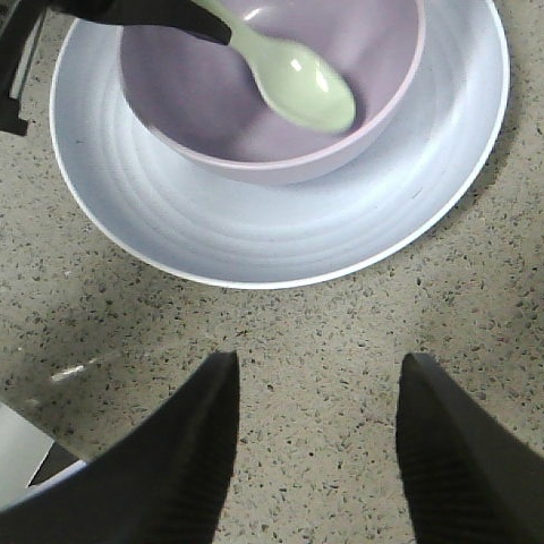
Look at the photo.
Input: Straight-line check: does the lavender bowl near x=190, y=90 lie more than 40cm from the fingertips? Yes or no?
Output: No.
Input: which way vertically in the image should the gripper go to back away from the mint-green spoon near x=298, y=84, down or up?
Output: Down.
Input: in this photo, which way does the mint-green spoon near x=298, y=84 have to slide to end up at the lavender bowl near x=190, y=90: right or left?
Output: Left.
